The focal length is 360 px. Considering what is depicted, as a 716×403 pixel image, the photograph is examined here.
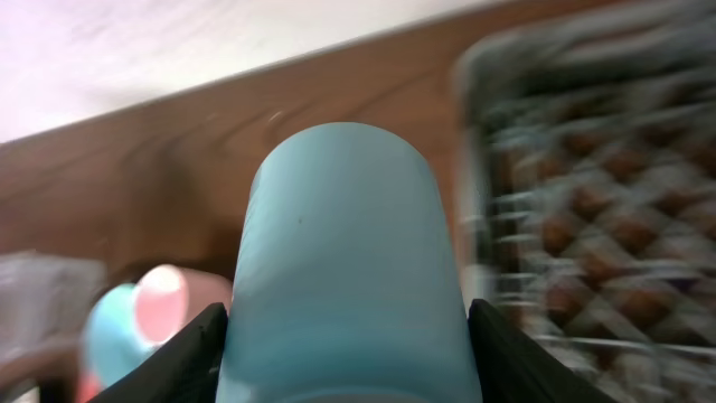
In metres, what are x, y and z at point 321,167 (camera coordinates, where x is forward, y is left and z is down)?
(0.099, 0.009, -0.009)

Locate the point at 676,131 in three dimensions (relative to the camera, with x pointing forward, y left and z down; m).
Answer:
(0.271, -0.243, -0.051)

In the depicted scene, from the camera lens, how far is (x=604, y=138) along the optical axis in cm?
29.1

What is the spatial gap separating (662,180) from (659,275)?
7.1cm

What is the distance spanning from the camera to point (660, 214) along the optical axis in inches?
10.62

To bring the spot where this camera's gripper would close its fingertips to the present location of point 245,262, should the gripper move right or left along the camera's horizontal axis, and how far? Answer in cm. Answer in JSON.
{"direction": "left", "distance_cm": 2.7}

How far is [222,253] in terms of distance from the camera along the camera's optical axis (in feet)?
1.50

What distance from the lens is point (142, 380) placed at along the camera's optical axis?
0.203 ft

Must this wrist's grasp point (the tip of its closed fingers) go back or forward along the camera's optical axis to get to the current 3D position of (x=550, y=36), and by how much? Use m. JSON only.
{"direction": "forward", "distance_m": 0.152}

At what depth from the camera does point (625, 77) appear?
0.28 meters

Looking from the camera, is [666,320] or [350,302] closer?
[350,302]

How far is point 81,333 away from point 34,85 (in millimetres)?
381

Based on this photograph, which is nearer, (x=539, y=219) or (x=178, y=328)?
(x=539, y=219)

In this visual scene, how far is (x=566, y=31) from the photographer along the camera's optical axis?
0.794ft

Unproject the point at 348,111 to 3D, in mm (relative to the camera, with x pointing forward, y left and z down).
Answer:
(420, 7, -102)

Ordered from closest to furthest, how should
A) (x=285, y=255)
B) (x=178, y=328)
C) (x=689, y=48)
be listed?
1. (x=285, y=255)
2. (x=689, y=48)
3. (x=178, y=328)

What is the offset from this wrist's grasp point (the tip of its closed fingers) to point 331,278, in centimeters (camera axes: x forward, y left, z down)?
(-1.8, 0.5, -1.8)

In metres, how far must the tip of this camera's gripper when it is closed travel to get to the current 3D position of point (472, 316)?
0.03

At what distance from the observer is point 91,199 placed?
1.969 feet

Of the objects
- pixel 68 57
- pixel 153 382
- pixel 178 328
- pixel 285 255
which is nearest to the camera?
pixel 153 382

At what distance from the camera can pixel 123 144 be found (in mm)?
594

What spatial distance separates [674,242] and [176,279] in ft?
1.41

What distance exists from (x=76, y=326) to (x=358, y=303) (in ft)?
1.95

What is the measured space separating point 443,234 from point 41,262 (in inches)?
22.83

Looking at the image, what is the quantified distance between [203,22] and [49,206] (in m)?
0.50

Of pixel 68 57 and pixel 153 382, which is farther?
pixel 68 57

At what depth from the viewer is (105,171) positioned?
1.968 feet
